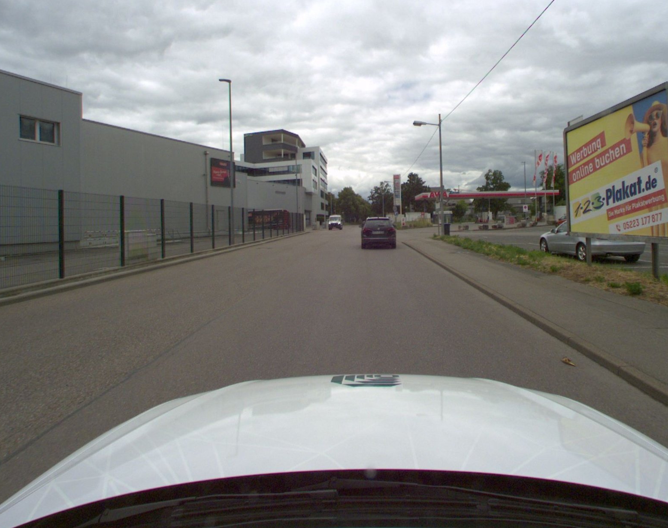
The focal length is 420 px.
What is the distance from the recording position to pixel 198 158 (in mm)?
43201

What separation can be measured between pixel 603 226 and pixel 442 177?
18185mm

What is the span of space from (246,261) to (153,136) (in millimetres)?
27802

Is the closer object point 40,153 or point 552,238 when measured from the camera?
point 552,238

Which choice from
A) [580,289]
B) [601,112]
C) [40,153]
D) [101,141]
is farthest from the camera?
[101,141]

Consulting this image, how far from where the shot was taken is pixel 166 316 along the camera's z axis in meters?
7.16

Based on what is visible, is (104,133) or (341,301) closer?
(341,301)

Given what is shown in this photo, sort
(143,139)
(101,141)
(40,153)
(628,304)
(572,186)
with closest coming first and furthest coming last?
1. (628,304)
2. (572,186)
3. (40,153)
4. (101,141)
5. (143,139)

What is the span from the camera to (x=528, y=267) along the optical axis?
11.3 m

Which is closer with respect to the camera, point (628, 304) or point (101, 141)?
point (628, 304)

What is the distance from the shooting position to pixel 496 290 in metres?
8.21

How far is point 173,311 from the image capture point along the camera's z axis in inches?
297

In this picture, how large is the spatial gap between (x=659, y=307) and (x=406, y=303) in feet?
12.8

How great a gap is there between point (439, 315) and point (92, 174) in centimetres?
3451

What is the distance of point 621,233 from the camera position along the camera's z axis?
27.0 feet

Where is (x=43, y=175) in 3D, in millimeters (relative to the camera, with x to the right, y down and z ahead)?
(-16421, -5025, 24306)

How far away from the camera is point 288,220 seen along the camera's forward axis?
3963 centimetres

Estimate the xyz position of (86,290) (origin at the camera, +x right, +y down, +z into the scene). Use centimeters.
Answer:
(-560, 54, 996)

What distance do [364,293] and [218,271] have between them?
609 cm

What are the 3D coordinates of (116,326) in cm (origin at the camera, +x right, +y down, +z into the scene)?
(-322, 88, 657)

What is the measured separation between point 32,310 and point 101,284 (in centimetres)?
313

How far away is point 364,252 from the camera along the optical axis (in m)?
19.3

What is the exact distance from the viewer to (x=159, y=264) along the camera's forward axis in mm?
14818
